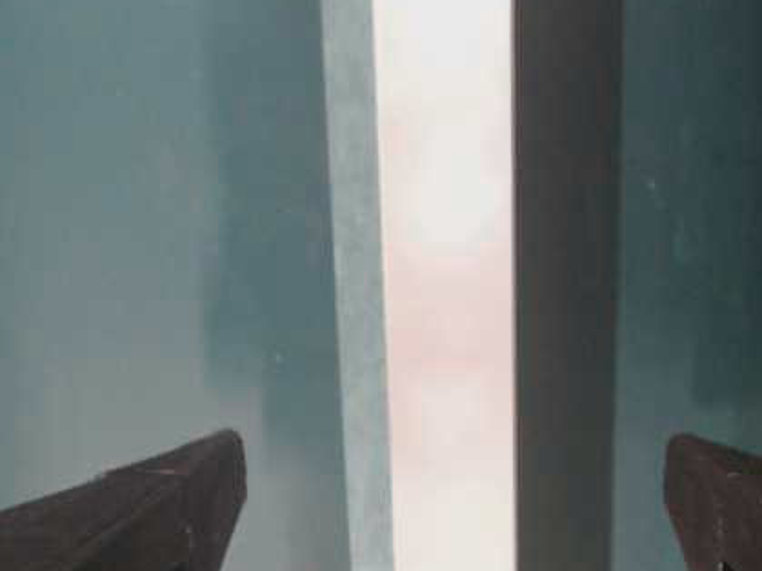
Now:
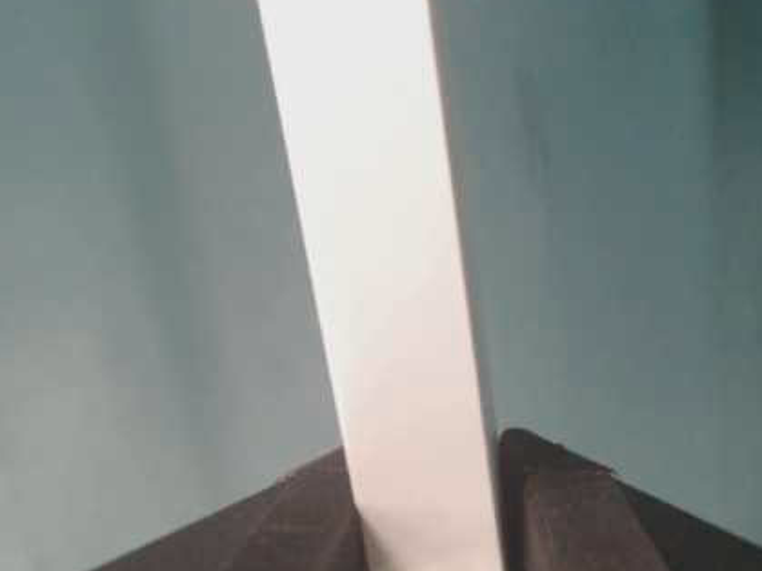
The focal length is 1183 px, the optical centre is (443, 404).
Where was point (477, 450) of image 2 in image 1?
moved
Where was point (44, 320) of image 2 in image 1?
out of view
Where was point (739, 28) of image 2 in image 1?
out of view
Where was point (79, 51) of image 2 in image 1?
out of view
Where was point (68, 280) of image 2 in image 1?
out of view
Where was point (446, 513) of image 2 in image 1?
moved
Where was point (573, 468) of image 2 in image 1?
on the gripper
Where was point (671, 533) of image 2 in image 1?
on the gripper
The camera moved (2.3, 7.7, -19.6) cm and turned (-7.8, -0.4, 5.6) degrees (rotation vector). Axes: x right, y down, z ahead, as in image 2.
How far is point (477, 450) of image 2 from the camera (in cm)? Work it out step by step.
Match in image 1: it moved, so can't triangulate
Depth by eye ≈ 12.2 cm
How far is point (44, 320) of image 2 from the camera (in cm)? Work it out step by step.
Match in image 1: out of view, so can't triangulate
Depth by eye ≈ 41.3 cm
